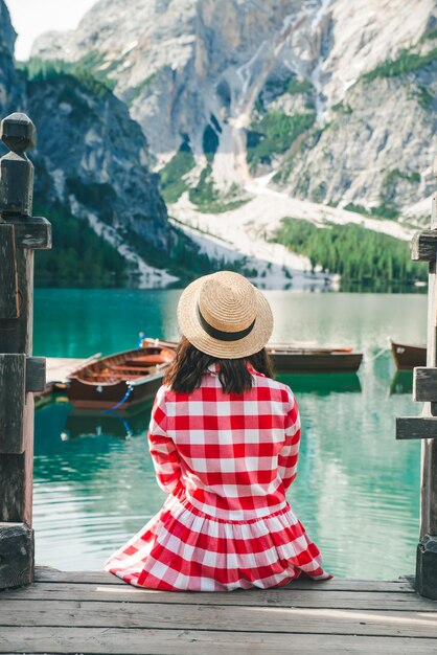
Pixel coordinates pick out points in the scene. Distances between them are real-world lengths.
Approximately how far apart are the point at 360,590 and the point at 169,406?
1.72 metres

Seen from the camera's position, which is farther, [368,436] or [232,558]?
[368,436]

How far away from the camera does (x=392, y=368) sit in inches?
1538

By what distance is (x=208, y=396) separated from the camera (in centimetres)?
471

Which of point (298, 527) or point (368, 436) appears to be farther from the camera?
point (368, 436)

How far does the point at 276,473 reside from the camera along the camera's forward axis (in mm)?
4945

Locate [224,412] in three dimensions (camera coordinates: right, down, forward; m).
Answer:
(0.04, 0.52, 4.70)

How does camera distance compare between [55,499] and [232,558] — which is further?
[55,499]

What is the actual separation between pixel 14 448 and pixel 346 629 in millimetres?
2267

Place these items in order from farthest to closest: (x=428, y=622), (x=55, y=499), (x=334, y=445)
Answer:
(x=334, y=445)
(x=55, y=499)
(x=428, y=622)

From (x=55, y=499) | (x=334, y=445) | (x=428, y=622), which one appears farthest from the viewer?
(x=334, y=445)

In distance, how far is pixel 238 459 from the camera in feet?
15.5

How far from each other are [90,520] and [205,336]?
32.6 feet

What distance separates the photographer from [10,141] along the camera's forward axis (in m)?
5.16

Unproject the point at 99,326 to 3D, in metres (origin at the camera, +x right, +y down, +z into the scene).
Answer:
(-8.56, -0.04, 55.66)

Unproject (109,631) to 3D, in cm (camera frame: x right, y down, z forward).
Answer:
(-60, 166, 421)

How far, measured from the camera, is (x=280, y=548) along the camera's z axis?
4.75 meters

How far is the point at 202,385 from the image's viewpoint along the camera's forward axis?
4727 millimetres

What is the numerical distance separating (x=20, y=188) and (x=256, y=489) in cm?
245

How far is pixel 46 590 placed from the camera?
4.84 meters

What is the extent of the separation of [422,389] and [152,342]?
1257 inches

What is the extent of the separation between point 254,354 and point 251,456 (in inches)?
25.0

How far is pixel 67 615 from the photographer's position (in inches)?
174
